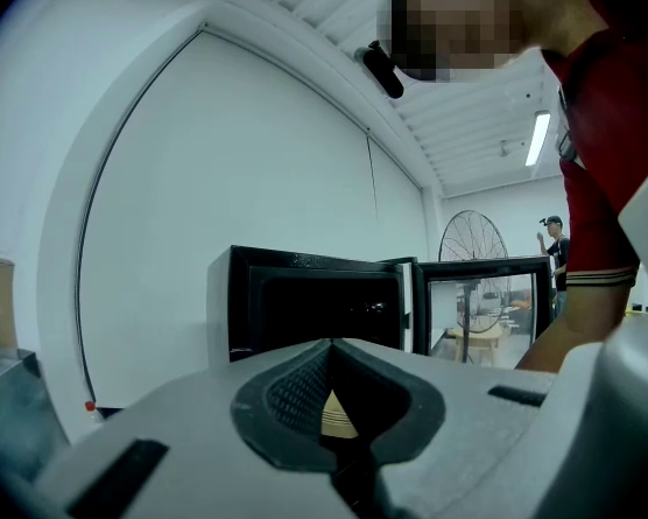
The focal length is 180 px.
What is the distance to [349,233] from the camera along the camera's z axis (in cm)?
125.5

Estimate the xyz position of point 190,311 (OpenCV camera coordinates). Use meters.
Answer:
(-0.508, 0.203, 0.565)

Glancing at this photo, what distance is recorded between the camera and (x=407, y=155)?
2076mm

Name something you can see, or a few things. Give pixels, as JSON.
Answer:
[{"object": "fridge", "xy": [301, 308]}, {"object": "distant person", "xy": [555, 253]}, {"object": "standing fan", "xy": [473, 237]}]

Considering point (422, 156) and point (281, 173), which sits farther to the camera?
point (422, 156)

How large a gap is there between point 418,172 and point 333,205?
218.8 cm

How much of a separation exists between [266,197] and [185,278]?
0.519 m

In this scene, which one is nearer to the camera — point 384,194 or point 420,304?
point 420,304

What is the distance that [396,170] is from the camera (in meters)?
2.143

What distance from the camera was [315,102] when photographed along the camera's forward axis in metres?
1.148

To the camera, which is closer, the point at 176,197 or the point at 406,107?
the point at 176,197

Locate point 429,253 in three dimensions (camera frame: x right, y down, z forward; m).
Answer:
(1.823, -0.093, 2.766)

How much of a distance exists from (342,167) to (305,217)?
0.621 m

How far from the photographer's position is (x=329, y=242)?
110.5 cm

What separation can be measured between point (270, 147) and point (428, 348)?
3.641 feet

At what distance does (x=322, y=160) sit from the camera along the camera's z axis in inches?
44.55

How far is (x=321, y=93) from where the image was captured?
1185 millimetres

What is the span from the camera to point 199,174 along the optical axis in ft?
2.008
